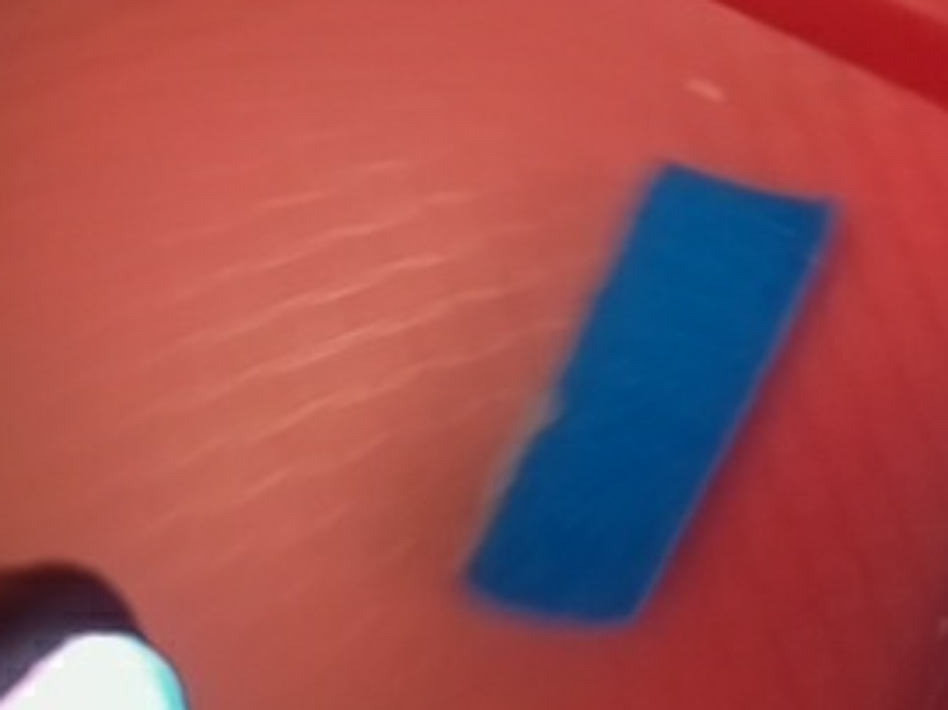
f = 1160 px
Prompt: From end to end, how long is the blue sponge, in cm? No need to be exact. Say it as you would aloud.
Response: Seven centimetres.

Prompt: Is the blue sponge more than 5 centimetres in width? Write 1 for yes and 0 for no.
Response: 0

